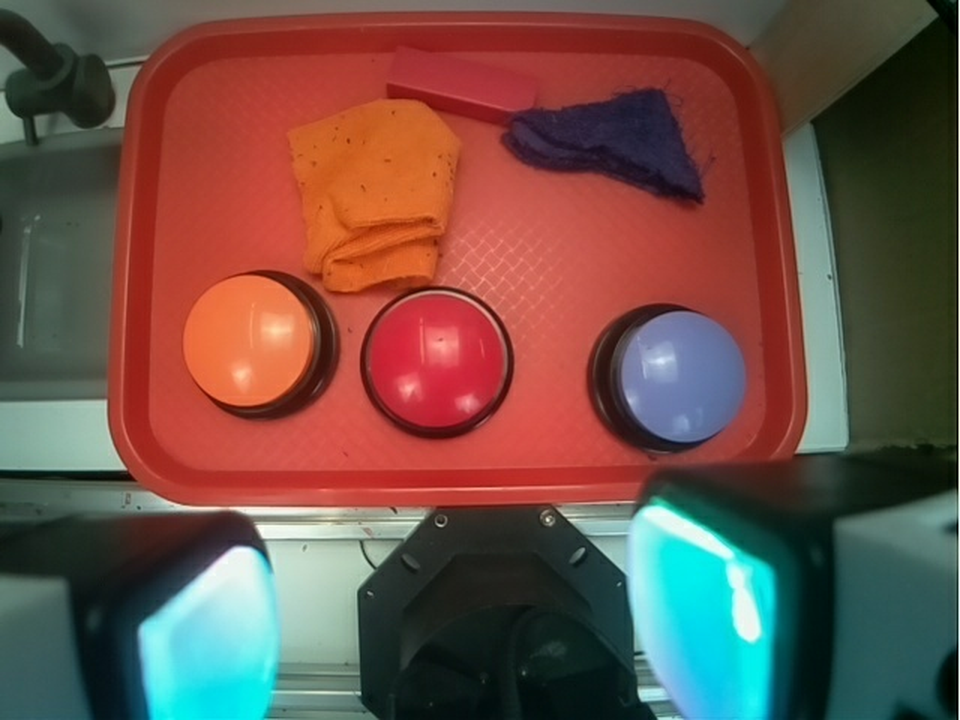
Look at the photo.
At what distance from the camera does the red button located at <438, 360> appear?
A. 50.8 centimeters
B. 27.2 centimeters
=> B
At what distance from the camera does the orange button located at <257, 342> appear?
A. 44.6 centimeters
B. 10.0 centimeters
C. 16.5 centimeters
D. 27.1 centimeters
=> D
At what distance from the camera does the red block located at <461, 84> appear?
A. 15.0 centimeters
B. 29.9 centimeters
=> B
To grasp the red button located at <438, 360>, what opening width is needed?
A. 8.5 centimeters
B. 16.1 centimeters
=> A
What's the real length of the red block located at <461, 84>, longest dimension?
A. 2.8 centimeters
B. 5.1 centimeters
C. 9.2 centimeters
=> C
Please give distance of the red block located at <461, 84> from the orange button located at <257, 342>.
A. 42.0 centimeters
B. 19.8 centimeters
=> B
